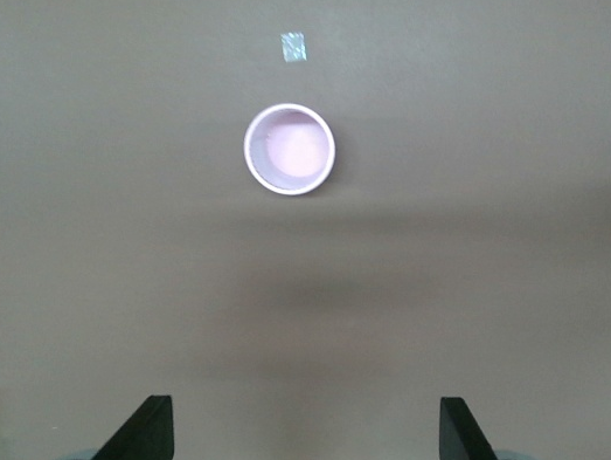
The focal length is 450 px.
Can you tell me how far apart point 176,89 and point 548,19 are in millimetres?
435

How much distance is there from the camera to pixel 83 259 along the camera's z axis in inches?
24.29

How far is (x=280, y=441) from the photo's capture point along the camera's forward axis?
2.164ft

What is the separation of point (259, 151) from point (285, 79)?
0.312 feet

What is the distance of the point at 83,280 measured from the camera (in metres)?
0.625

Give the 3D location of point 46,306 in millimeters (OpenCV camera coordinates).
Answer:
(-354, 104, 640)

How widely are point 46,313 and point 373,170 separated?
1.595 feet

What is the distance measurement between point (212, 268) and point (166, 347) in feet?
0.448

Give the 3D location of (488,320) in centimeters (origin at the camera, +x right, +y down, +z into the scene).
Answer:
(24.3, 11.9, 58.2)

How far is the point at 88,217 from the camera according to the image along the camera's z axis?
0.602 m

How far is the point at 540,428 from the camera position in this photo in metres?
0.614

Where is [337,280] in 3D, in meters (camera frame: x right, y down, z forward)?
(0.042, 0.066, 0.590)

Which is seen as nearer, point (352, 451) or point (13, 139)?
point (13, 139)

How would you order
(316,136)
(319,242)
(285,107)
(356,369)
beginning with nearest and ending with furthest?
(285,107) → (316,136) → (319,242) → (356,369)

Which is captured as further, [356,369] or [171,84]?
[356,369]

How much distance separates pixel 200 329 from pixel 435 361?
323 mm

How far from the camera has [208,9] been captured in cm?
52.5

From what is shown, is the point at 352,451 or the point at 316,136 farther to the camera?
the point at 352,451

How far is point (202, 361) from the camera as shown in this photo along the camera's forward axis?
2.094 feet

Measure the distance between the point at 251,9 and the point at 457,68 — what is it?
24.5cm

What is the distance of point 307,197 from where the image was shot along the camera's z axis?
567 millimetres

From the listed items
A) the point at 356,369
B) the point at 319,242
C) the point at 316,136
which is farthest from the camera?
the point at 356,369

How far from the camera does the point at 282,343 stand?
62.0 cm
